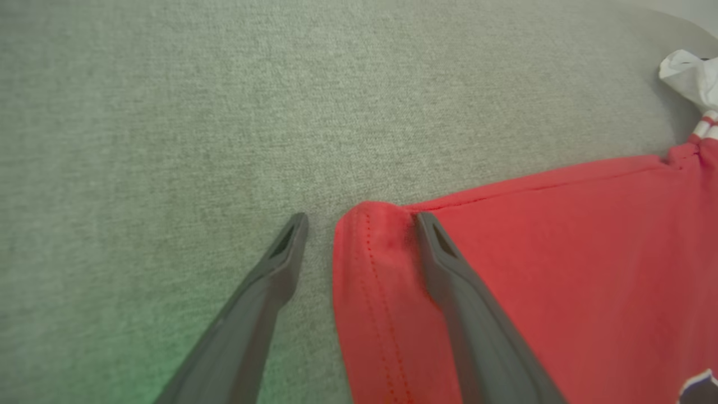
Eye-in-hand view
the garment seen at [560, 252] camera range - 11.5 cm.
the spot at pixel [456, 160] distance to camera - 11.9 cm.
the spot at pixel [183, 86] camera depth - 9.7 cm.
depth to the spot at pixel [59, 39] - 9.2 cm.
